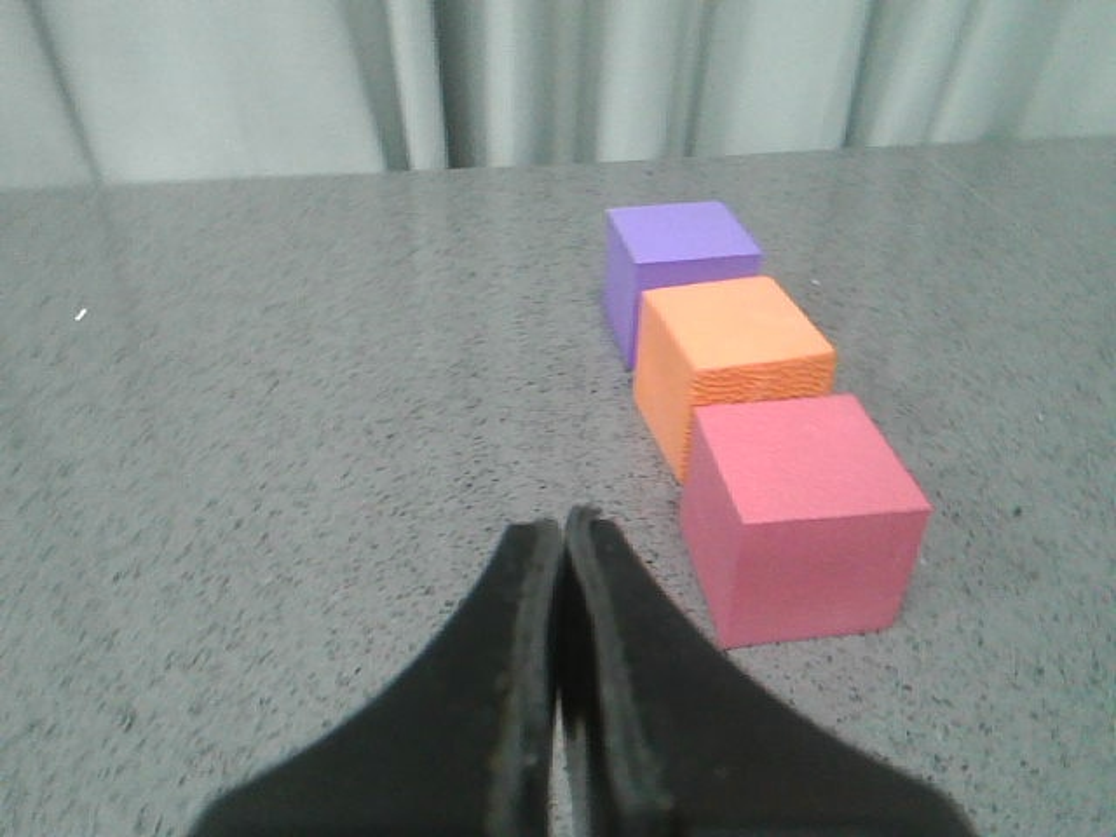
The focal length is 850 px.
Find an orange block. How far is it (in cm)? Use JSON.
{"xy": [729, 340], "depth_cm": 33.3}
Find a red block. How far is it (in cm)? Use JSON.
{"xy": [804, 510], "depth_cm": 25.8}
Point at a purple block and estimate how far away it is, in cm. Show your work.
Position in the image: (665, 244)
Opposite edges: (603, 301), (728, 208)
Apparent size = √((728 − 603)² + (301 − 208)²) = 156 px
Real size ≈ 7.8 cm
Distance = focal length × real size ÷ apparent size = 850 × 7.8 ÷ 156 = 42.5 cm
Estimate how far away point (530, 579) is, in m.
0.097
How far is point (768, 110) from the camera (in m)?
0.649
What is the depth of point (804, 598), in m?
0.277
